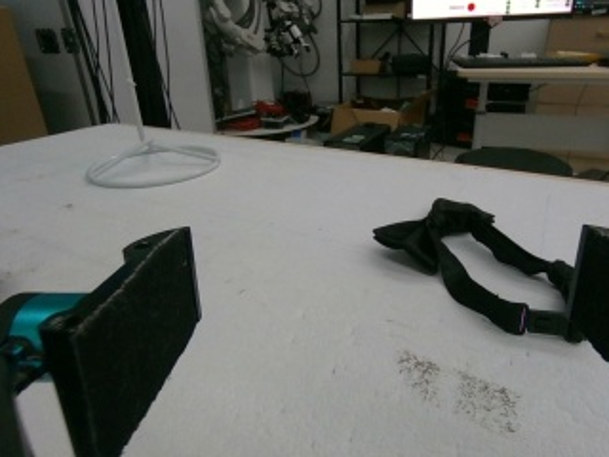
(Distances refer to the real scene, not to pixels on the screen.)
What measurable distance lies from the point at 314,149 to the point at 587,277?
0.428 meters

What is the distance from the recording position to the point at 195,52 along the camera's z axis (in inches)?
83.71

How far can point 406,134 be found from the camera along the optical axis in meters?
1.771

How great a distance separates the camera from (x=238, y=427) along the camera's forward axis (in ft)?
0.510

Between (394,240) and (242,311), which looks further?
(394,240)

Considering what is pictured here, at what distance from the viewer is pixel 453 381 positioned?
165 mm

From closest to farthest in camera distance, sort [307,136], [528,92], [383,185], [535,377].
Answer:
[535,377] → [383,185] → [528,92] → [307,136]

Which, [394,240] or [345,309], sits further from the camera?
[394,240]

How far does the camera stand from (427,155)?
6.150ft

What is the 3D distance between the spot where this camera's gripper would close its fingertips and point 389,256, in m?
0.154

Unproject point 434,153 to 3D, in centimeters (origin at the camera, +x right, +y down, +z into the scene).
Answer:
(81.5, -46.9, 252.0)

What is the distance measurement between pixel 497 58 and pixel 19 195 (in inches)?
60.05

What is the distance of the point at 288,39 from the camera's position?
9.335ft

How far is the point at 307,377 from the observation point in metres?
0.175

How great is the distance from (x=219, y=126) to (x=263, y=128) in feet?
0.963

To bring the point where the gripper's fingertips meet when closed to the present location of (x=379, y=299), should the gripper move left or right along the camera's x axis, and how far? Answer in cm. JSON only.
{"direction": "right", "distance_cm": 2.2}

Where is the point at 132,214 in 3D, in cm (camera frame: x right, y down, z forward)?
(-13.9, -1.2, 34.9)

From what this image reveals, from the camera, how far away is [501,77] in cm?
125.3

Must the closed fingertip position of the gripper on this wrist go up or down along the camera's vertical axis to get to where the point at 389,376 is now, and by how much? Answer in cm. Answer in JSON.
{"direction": "down", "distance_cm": 5.6}

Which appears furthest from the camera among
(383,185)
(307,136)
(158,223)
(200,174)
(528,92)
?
(307,136)

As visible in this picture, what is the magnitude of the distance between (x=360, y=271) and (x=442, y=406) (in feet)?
0.336

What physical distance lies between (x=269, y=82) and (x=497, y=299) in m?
3.174

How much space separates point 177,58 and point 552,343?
2.192 metres

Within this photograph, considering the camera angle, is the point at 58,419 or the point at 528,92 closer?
the point at 58,419

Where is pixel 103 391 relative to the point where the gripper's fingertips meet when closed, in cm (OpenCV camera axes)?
(-4.7, 1.7, -5.0)

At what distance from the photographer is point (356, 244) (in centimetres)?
27.8

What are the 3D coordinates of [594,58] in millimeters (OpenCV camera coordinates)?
(996, -586, 1331)
